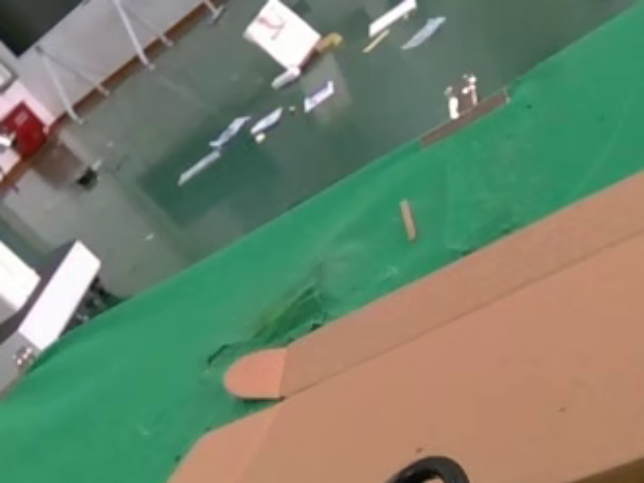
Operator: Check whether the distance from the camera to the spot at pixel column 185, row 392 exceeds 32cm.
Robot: yes
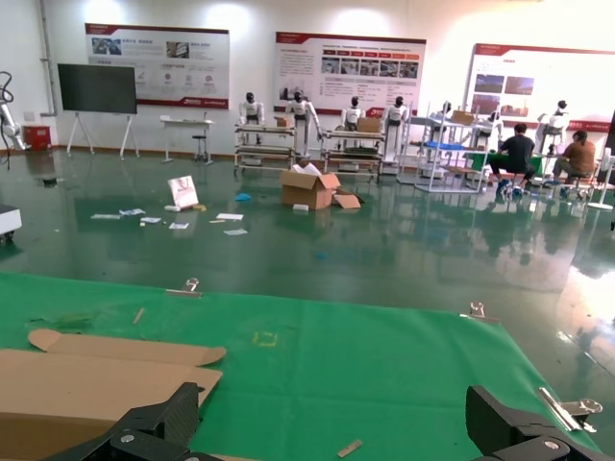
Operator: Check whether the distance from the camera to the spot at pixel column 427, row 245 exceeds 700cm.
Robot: no
